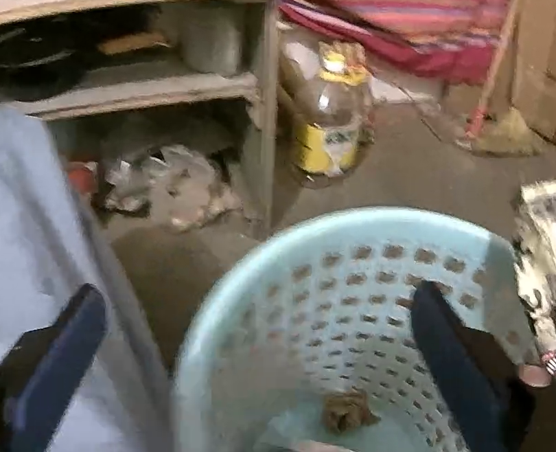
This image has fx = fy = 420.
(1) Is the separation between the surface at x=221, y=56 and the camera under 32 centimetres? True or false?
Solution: false
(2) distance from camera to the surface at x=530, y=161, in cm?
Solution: About 128.4 centimetres.
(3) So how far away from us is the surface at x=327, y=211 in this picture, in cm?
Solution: Estimated at 105.1 centimetres.
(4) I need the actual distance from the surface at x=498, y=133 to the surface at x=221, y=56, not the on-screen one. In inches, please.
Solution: approx 40.5 inches
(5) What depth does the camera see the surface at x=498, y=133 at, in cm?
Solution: Around 127.9 centimetres.
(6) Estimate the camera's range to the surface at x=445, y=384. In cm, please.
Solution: Roughly 9.4 centimetres from the viewpoint.
